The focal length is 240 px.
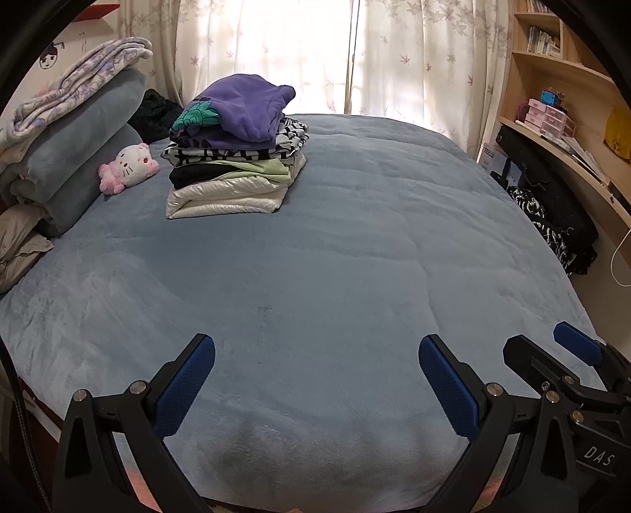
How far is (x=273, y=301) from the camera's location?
15.63 inches

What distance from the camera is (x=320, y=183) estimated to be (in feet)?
2.19

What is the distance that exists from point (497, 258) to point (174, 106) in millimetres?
1728

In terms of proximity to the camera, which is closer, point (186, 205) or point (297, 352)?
point (297, 352)

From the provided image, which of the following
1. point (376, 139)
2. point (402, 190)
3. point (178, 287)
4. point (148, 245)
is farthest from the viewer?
point (376, 139)

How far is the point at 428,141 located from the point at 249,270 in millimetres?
1157

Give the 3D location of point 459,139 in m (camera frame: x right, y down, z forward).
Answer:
(0.857, -0.754, 1.088)

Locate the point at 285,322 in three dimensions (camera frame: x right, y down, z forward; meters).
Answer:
(-0.044, 0.085, 0.369)

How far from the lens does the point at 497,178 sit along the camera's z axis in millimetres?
1031

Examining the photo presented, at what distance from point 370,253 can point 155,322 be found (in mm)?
436

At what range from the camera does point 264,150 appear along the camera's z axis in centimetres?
45.2

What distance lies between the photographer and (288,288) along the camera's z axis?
0.42 meters

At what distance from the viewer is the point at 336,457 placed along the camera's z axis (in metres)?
0.22

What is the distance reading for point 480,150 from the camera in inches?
44.70

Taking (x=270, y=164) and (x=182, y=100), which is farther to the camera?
(x=182, y=100)

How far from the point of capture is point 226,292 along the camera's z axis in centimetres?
40.4

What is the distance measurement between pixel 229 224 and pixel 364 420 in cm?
46.4

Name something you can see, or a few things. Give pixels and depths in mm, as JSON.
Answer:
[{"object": "bed", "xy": [316, 256], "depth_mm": 469}]
